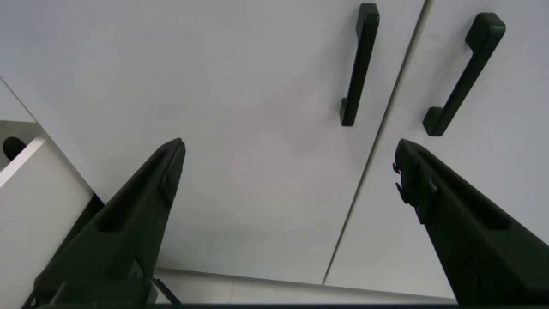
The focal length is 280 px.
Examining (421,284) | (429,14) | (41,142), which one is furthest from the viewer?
(421,284)

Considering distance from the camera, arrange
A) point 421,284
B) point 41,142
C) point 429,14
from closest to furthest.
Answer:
point 429,14, point 41,142, point 421,284

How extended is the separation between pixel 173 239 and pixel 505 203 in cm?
56.4

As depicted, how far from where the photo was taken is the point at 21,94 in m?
0.309

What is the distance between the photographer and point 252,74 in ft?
0.895

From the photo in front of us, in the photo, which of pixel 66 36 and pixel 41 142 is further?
pixel 41 142

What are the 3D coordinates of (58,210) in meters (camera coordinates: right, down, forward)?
(-0.305, 0.080, 0.399)

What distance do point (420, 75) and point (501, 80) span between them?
0.257 feet

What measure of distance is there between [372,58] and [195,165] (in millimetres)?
254

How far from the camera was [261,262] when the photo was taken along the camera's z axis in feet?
1.972

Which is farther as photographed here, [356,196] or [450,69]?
[356,196]

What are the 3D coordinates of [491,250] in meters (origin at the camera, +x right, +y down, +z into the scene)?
(0.056, 0.025, 0.071)

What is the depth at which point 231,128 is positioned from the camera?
32.8 cm

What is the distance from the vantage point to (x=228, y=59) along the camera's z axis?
26.3cm

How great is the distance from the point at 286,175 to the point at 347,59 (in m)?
0.183

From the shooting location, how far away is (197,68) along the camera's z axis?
0.270 metres

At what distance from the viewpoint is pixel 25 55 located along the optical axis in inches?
10.66

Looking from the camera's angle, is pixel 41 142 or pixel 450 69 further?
pixel 41 142

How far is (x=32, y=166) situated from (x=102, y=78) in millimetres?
172

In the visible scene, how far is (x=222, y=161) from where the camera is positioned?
14.69 inches

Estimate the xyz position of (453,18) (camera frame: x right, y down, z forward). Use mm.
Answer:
(147, -111, 225)

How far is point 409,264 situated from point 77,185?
618 millimetres

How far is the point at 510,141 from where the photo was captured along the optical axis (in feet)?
1.054
